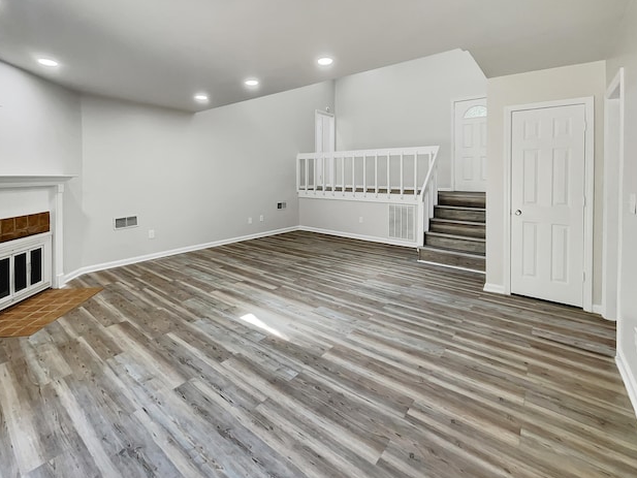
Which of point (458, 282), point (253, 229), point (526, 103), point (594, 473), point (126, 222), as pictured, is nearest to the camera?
point (594, 473)

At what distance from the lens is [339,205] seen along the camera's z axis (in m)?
7.77

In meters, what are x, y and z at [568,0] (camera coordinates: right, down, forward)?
(1.53, -1.46, 2.22)

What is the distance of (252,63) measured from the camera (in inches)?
139

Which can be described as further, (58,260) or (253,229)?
(253,229)

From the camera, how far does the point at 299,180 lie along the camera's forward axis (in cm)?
846

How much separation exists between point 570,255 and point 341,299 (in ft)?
7.67

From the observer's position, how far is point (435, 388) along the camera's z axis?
2239mm

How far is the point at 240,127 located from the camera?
7049 mm

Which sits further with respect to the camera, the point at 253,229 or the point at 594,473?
the point at 253,229

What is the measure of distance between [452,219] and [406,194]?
3.39ft

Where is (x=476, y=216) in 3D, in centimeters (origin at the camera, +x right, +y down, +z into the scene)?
(253, -36, 578)

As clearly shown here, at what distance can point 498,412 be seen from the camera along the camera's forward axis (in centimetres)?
200

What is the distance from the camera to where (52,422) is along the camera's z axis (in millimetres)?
1925

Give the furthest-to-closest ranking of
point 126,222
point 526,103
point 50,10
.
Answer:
point 126,222, point 526,103, point 50,10

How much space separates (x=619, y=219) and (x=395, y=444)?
7.37ft

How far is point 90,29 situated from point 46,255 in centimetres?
274

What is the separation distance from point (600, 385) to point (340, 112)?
829 cm

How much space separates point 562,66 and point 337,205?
484 centimetres

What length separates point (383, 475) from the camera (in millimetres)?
1580

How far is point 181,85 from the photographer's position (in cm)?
429

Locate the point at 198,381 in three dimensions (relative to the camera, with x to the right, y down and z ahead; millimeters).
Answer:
(-778, 925, 2330)

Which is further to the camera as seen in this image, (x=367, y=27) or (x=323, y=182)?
(x=323, y=182)
